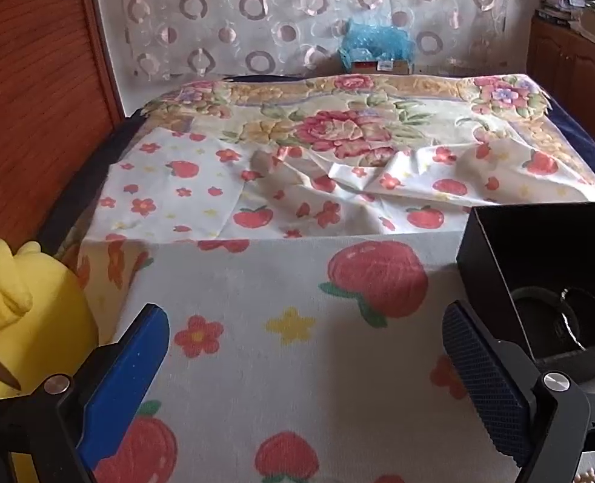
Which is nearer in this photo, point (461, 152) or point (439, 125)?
point (461, 152)

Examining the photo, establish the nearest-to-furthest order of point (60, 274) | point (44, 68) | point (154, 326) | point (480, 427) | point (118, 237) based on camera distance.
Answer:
point (154, 326), point (480, 427), point (60, 274), point (118, 237), point (44, 68)

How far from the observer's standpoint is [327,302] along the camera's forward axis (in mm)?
270

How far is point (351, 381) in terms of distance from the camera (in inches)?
8.80

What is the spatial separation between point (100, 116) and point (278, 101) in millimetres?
590

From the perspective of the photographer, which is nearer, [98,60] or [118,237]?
[118,237]

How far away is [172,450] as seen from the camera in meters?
0.193

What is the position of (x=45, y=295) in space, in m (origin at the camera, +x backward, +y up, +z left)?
(-0.404, -0.078, 0.328)

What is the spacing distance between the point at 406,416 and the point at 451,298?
3.94 inches

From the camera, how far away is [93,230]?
1.981 feet

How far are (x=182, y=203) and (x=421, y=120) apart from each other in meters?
0.738

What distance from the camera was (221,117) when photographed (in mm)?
1099

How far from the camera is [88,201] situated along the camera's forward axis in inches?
28.67

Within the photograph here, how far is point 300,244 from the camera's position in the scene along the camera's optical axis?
1.031 ft

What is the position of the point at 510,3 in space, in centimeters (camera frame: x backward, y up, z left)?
(-152.6, 131.4, -120.8)

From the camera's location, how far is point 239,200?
80.0 cm

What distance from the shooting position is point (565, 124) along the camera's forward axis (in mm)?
980

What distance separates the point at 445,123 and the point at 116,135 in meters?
0.993

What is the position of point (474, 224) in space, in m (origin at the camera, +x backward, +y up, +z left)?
(-0.240, 0.010, -0.123)

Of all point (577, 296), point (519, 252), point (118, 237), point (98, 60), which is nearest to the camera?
point (577, 296)

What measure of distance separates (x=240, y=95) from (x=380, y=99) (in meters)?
0.481

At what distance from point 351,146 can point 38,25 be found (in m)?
0.891
